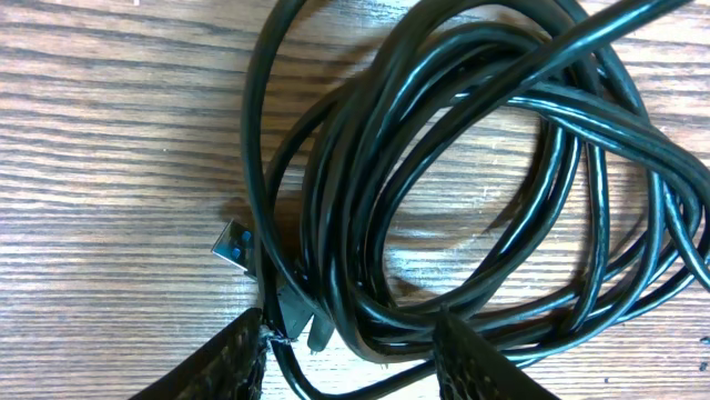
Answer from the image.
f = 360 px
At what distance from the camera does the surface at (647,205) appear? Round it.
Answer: From the look of it, the surface at (647,205) is 13 cm from the camera.
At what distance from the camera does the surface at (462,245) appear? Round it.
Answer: From the look of it, the surface at (462,245) is 13 cm from the camera.
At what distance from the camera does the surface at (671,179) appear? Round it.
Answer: From the look of it, the surface at (671,179) is 11 cm from the camera.
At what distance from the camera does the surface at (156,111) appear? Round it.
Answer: From the look of it, the surface at (156,111) is 10 cm from the camera.
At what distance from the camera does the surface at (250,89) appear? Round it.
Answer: From the look of it, the surface at (250,89) is 9 cm from the camera.
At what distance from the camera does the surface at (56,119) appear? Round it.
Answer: From the look of it, the surface at (56,119) is 10 cm from the camera.
